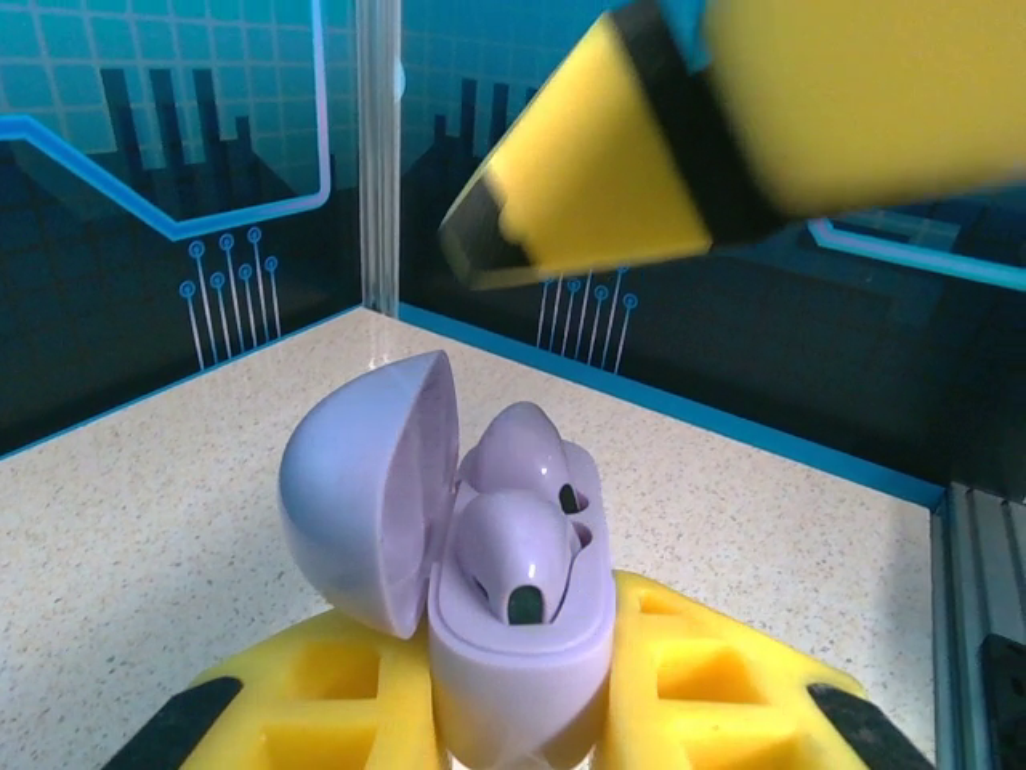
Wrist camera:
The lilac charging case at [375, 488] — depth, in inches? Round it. 2 inches.
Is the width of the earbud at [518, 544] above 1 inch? Nope.
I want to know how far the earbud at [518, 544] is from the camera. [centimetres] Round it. 6 centimetres.
